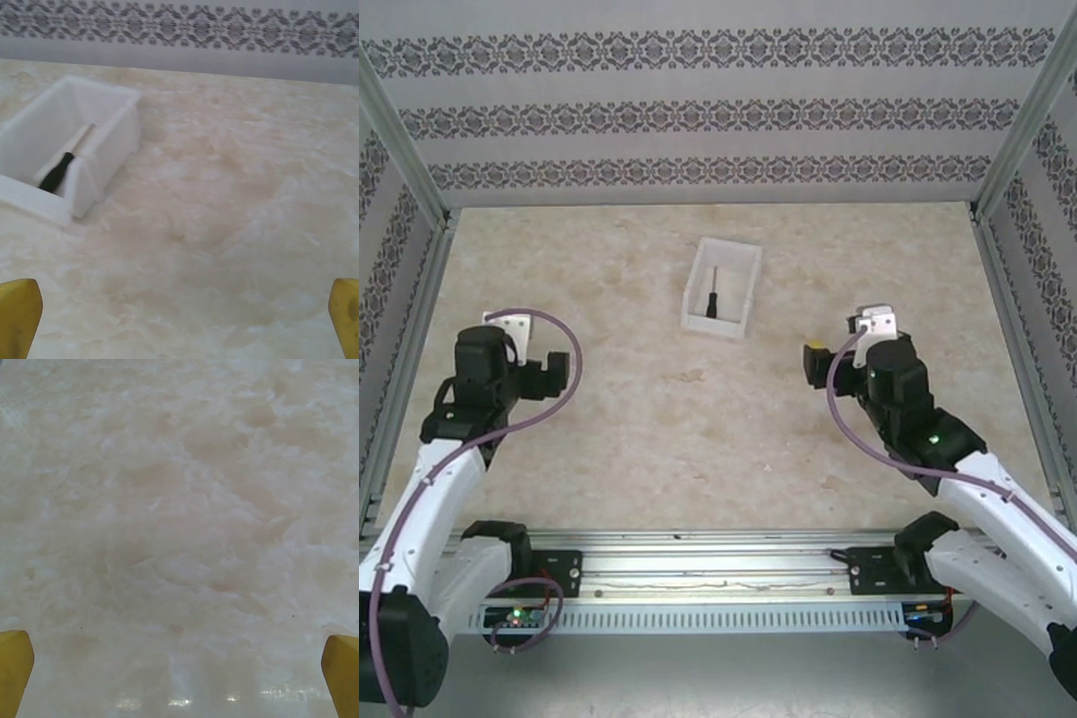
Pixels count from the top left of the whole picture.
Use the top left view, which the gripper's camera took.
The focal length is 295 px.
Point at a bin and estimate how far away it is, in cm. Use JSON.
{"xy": [105, 161], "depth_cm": 34.3}
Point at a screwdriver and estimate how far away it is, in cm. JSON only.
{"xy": [60, 169], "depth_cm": 37.3}
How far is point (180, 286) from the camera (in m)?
0.291
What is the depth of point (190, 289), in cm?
28.8
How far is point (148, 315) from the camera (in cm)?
27.3
